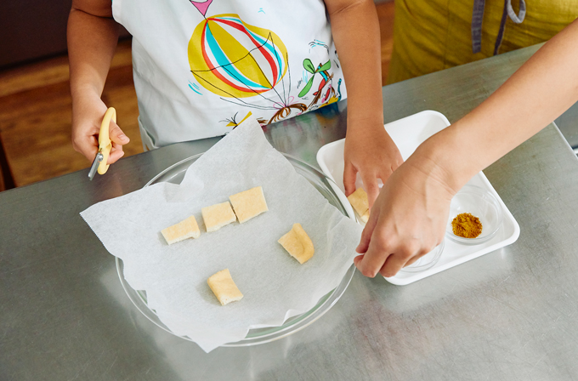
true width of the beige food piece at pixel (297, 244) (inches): 1.4
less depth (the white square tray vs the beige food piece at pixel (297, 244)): beige food piece
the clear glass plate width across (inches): 9.7
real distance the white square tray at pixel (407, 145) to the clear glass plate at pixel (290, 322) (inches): 11.2
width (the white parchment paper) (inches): 10.6
